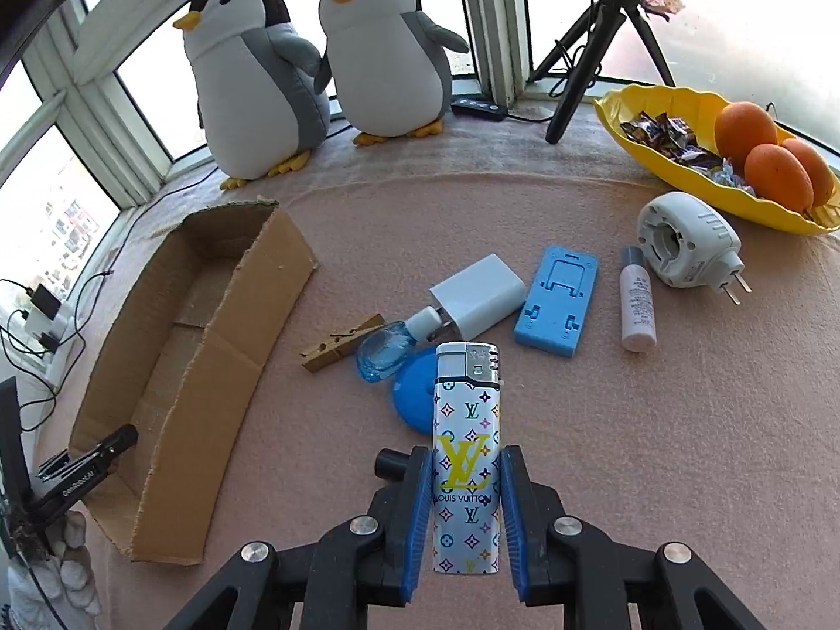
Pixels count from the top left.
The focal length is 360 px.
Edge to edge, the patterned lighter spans 0.02 meters.
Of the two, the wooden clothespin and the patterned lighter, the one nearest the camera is the patterned lighter.
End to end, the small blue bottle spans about 0.06 meters.
